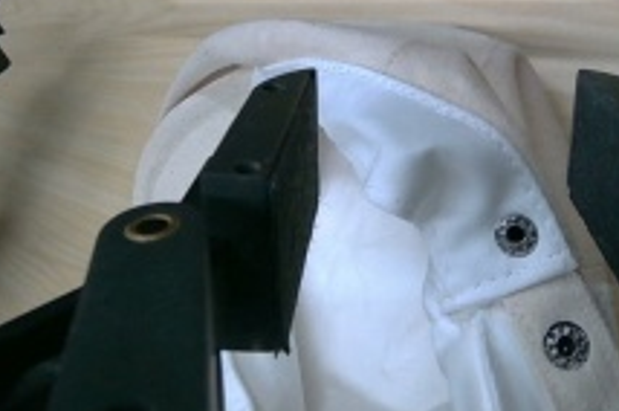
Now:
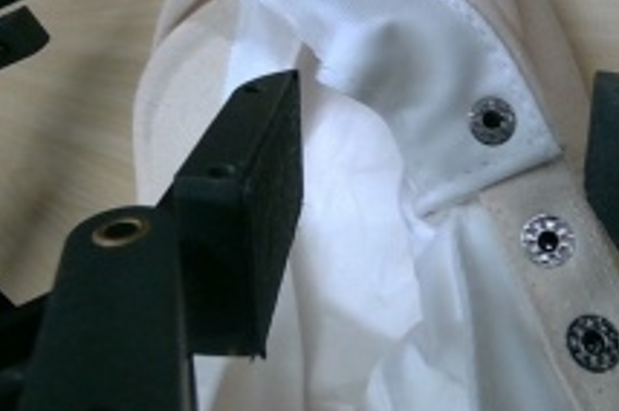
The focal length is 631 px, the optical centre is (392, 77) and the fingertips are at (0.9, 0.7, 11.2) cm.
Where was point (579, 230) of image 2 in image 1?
[593, 336]
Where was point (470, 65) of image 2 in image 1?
[498, 185]
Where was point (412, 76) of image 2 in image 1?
[445, 192]
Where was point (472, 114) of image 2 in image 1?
[498, 228]
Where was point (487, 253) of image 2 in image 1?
[512, 355]
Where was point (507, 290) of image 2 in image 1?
[531, 391]
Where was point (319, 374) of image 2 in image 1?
out of view
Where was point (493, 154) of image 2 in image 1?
[516, 265]
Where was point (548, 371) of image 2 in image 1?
out of view
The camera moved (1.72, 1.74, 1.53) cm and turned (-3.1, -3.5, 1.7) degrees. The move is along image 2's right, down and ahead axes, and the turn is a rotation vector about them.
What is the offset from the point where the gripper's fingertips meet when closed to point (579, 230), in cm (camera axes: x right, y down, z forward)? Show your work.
In image 1: (593, 336)
Lens distortion: small
With the camera's turn undone = (593, 336) rotated by (3.1, 3.5, -1.7) degrees = (639, 295)
Shift in y = 295 − 230 = 65 px
Pixels from centre = 295 − 77 = 218 px
Depth = (focal length × move down − pixels from centre × move ahead) ÷ shift = (631 × 1.74 − 218 × 1.53) ÷ 65 = (1097.94 − 333.54) ÷ 65 = 764.4 ÷ 65 = 11.8 cm
Right of the camera = (x − centre x) × depth ÷ focal length = (579 − 392) × 11.8 ÷ 631 = 3.5 cm
Down from the camera = (y − centre y) × depth ÷ focal length = (230 − 77) × 11.8 ÷ 631 = 2.9 cm
Offset = (right, down, depth) − fingertips = (3.5, 2.9, 11.8) − (0.9, 0.7, 11.2) = (2.6, 2.2, 0.6) cm
Between the fingers? no
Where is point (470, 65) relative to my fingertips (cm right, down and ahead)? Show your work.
In image 1: (498, 185)
Lens distortion: small
With the camera's turn undone = (498, 185) rotated by (3.1, 3.5, -1.7) degrees = (540, 147)
Shift in y = 147 − 65 = 82 px
Pixels from centre = 147 − 77 = 70 px
Depth = (focal length × move down − pixels from centre × move ahead) ÷ shift = (631 × 1.74 − 70 × 1.53) ÷ 82 = (1097.94 − 107.1) ÷ 82 = 990.84 ÷ 82 = 12.1 cm
Right of the camera = (x − centre x) × depth ÷ focal length = (470 − 392) × 12.1 ÷ 631 = 1.5 cm
Down from the camera = (y − centre y) × depth ÷ focal length = (65 − 77) × 12.1 ÷ 631 = -0.2 cm
Offset = (right, down, depth) − fingertips = (1.5, -0.2, 12.1) − (0.9, 0.7, 11.2) = (0.6, -0.9, 0.9) cm
Between the fingers? maybe
